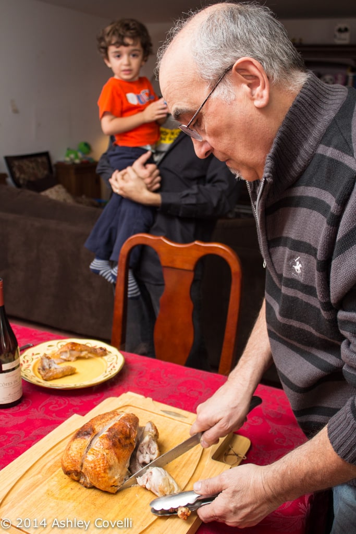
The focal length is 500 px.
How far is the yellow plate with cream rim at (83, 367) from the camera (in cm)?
135.0
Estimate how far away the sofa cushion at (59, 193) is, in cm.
578.7
